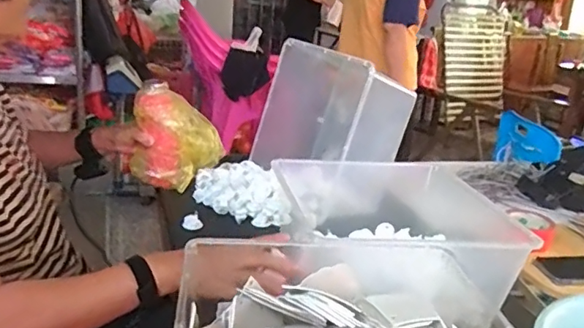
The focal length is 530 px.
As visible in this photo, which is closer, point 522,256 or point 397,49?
point 522,256

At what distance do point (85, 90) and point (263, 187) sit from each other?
1974 millimetres

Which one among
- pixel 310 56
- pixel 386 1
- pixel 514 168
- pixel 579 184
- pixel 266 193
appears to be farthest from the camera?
pixel 386 1

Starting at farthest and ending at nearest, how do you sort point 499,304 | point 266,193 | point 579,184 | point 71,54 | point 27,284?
1. point 71,54
2. point 579,184
3. point 266,193
4. point 499,304
5. point 27,284

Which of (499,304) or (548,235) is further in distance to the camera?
(548,235)

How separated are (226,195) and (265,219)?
92 mm

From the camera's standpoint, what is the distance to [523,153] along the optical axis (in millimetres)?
1756

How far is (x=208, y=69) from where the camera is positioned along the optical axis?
288.5 centimetres

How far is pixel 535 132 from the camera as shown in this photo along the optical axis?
184.7cm

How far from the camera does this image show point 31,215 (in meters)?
0.803

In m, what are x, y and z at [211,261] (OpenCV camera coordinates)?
(-0.100, 0.121, 0.664)

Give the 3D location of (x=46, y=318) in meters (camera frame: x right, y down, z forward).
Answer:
(-0.286, 0.180, 0.620)

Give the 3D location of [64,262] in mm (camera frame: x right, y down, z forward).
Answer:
(-387, 168, 908)

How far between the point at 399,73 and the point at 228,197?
1364 millimetres

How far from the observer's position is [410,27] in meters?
2.101

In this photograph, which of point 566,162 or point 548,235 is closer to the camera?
point 548,235

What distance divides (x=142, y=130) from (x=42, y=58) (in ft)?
6.296

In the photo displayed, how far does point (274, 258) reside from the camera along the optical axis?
72.2 centimetres

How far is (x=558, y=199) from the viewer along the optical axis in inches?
49.23

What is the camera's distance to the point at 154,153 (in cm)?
101.7

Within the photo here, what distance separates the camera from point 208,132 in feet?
3.346

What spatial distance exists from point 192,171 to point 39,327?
46.9cm

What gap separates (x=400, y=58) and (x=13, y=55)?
1787mm
